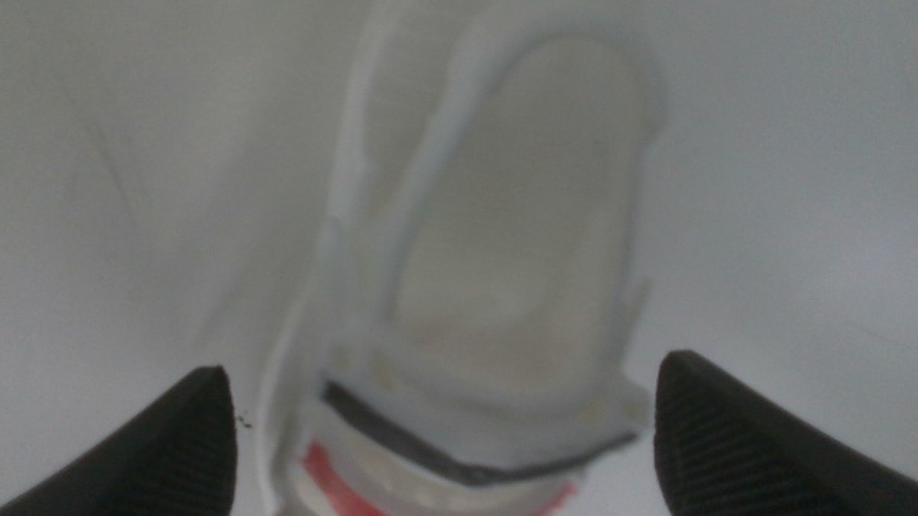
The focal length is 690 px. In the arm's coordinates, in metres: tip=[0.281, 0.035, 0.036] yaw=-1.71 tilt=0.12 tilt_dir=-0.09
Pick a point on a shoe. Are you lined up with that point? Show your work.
Shoe: pixel (498, 256)
Spot straight below the gripper: (453, 346)
Gap right in the image ~ 0.010 m
Gap up in the image ~ 0.019 m
Image right, in the arm's axes = (cos(yaw), sin(yaw)) = (cos(-1.71), sin(-1.71)) = (-0.139, -0.990)
Image up, in the arm's axes = (-sin(yaw), cos(yaw)) = (0.990, -0.139)
Move = gap right * image right + gap up * image up = 0.010 * (-0.139, -0.990) + 0.019 * (0.990, -0.139) = (0.017, -0.013) m
New position = tip + move = (0.281, 0.035) + (0.017, -0.013) = (0.298, 0.022) m
Length of the move = sqrt(0.017**2 + (-0.013)**2) = 0.021 m
Lined up (within 0.02 m)? 0.021 >= 0.02, so no
